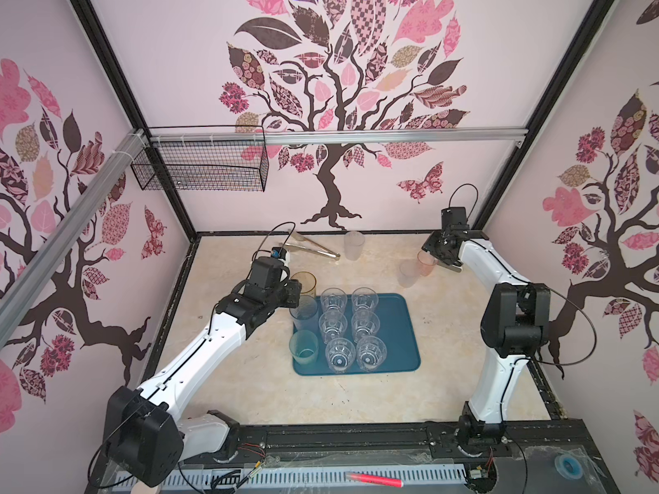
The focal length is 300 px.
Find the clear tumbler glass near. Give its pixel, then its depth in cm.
(363, 323), 94.2 cm
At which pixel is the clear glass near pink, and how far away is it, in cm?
(334, 299), 100.8 cm
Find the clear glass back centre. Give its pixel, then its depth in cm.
(371, 352), 89.8 cm
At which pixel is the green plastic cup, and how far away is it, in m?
(303, 344), 0.868 m
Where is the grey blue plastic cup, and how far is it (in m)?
(303, 318), 0.926 m
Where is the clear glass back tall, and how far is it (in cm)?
(354, 241), 112.3 cm
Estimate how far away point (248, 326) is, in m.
0.554
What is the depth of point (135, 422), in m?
0.442
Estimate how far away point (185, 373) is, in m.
0.447
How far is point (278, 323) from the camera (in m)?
0.981
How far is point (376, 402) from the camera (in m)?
0.826
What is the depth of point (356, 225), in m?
1.250
